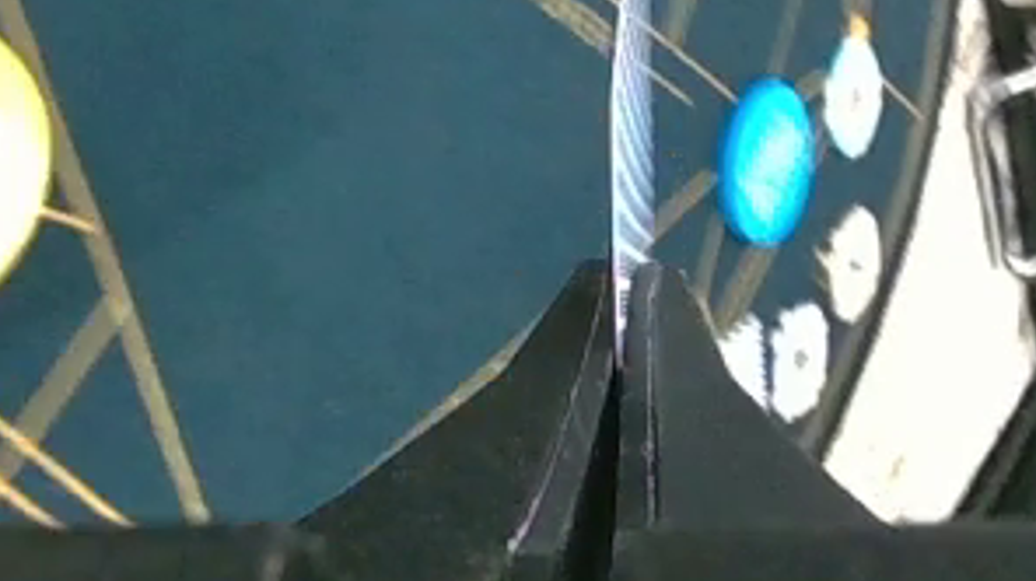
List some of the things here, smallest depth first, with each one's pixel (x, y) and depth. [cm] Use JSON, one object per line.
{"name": "blue round lid", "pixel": [768, 145], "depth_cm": 42.7}
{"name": "white round object", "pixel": [799, 341], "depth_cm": 46.4}
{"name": "white round object", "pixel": [852, 89], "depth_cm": 48.2}
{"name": "white round object", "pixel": [852, 250], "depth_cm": 49.3}

